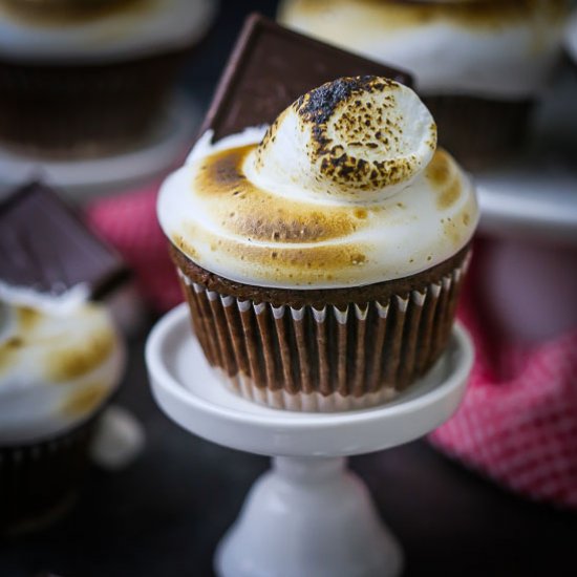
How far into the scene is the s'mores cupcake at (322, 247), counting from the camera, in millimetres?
334 mm
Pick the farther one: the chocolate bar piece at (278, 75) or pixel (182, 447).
pixel (182, 447)
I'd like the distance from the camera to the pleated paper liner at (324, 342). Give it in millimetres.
350 mm
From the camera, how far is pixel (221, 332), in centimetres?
36.0 cm
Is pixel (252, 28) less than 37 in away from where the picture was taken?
yes
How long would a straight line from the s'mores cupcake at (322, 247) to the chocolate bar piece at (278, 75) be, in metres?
0.063 m
